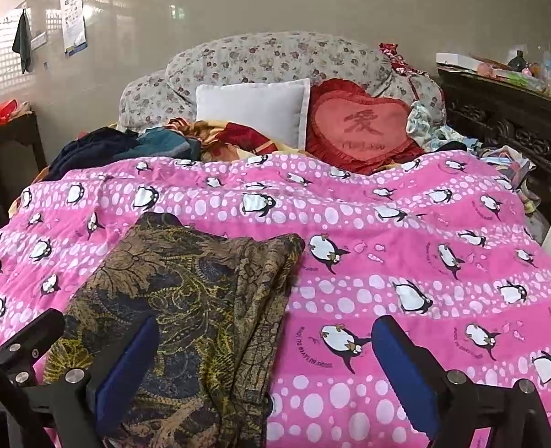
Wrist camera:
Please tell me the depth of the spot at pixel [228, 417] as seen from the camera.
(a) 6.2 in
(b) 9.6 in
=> a
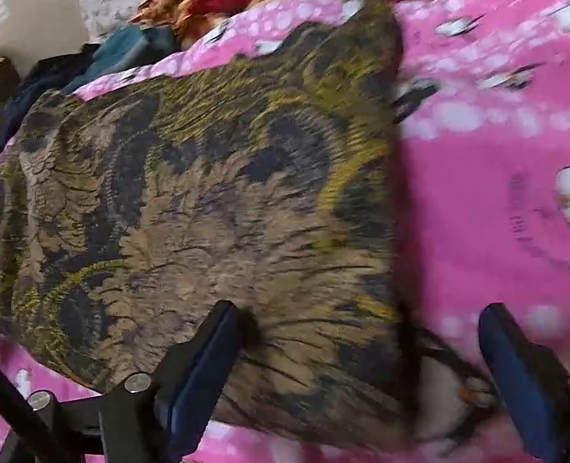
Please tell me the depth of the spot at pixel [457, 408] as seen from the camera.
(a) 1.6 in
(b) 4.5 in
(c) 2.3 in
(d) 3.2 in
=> b
